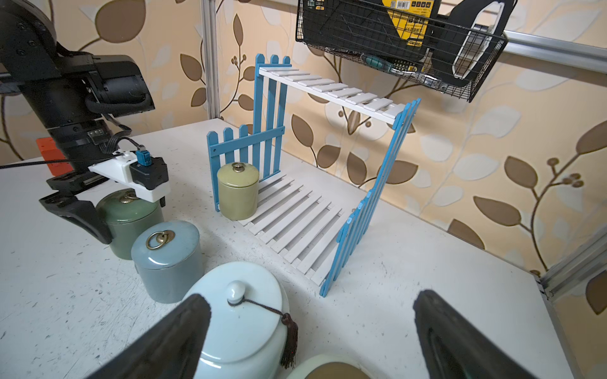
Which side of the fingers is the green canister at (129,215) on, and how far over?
left by 274 mm
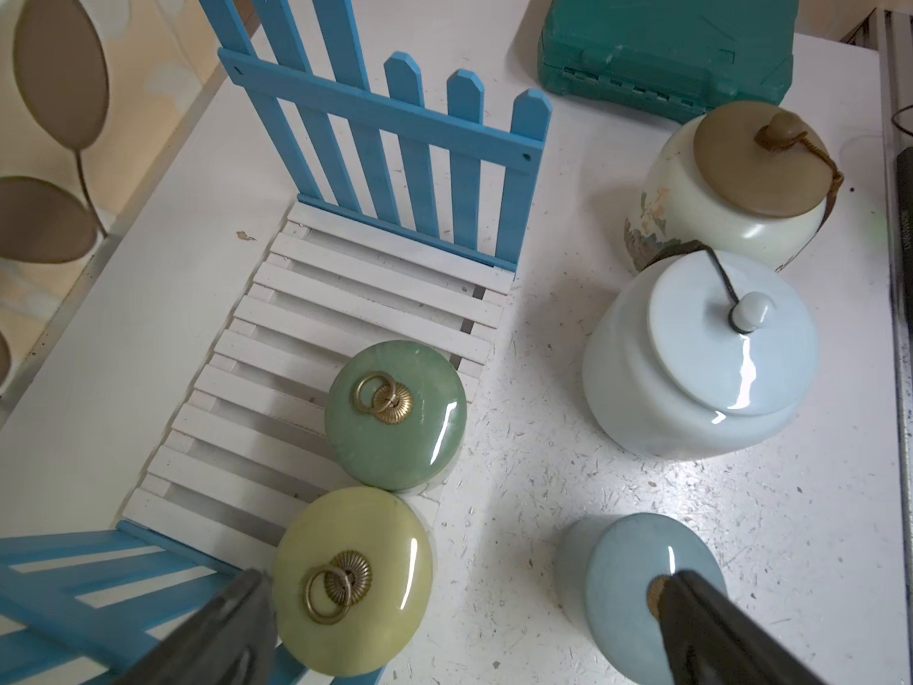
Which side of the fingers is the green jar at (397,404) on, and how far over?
left by 39 mm
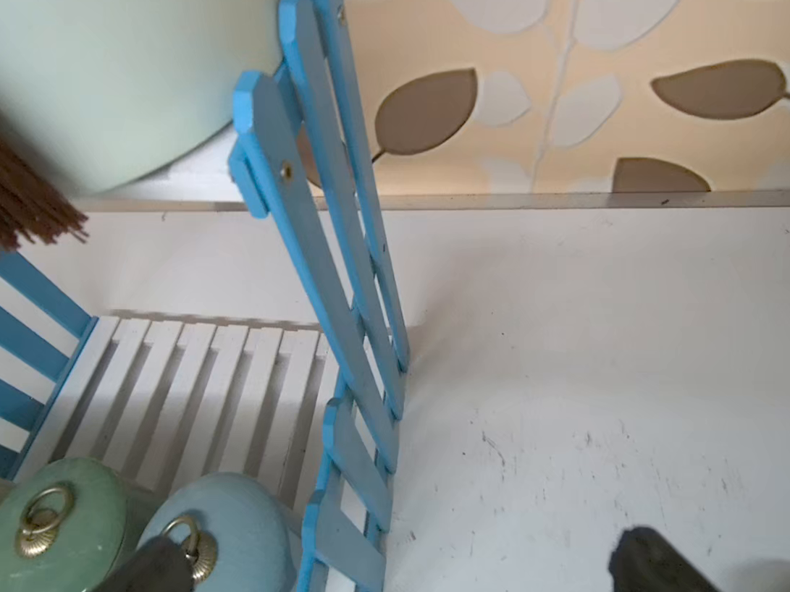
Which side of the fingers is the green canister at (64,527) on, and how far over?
left by 173 mm
